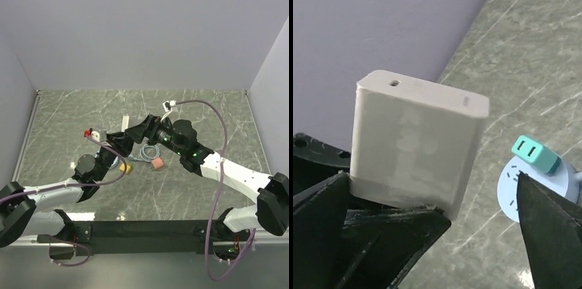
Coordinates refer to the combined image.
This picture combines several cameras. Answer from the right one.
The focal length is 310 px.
Left or right: where is the round pale blue socket seen at column 560, row 182 relative to the jaws?
a) left
b) right
b
Suppose you drive the end effector forward by 0.2 m. Would you still come up short of the round pale blue socket seen at column 560, row 182?
a) Yes
b) No
b
How far does the teal adapter seen at column 535, row 154 lie from the point of view of this shot?
a) 0.528 m
b) 0.146 m
c) 0.344 m
d) 0.224 m
c
Is the teal adapter seen at column 535, row 154 rightward of where the gripper currently is?
a) No
b) Yes
b
